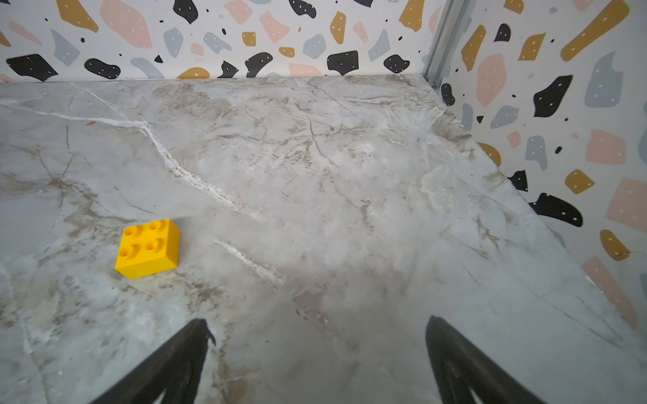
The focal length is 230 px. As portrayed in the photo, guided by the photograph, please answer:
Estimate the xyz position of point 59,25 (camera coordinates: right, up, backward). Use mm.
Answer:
(-377, 238, -329)

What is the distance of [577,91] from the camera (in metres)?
0.231

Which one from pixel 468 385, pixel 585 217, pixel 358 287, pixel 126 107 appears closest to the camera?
pixel 468 385

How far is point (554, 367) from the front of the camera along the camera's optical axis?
0.470ft

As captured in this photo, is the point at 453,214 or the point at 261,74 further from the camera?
the point at 261,74

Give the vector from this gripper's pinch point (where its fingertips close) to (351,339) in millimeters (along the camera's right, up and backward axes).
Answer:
(21, -34, -53)

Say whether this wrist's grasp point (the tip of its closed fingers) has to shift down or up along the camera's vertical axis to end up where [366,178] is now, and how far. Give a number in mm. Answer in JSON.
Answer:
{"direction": "up", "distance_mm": 72}

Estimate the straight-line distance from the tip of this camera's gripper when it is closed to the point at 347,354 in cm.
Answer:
6.5

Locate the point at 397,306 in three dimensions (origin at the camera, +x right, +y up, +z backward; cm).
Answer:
(5.7, -7.0, -16.2)

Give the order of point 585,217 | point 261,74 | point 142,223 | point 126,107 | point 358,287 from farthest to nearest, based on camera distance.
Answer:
1. point 261,74
2. point 126,107
3. point 585,217
4. point 142,223
5. point 358,287

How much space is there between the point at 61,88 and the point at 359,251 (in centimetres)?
46.7

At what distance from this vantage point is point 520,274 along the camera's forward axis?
0.180 m

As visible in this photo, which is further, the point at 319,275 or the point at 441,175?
the point at 441,175

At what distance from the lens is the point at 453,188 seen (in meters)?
0.234

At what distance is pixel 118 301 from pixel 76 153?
188 millimetres

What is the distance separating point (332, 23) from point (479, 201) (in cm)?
33.2

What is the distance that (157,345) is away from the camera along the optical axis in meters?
0.143

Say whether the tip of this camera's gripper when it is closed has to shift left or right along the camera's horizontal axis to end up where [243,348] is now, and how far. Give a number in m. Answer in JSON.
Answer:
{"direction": "left", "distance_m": 0.048}

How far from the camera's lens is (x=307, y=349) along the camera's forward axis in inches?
5.68

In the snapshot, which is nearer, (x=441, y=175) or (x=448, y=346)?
(x=448, y=346)

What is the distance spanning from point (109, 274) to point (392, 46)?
47.7 centimetres

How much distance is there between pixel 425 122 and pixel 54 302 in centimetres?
39.4

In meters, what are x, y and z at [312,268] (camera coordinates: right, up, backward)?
(-0.005, -0.050, -0.177)

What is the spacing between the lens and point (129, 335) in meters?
0.146

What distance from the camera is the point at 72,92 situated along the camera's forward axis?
0.319 m

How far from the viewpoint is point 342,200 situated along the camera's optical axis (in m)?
0.219

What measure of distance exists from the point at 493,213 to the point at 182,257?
0.278 metres
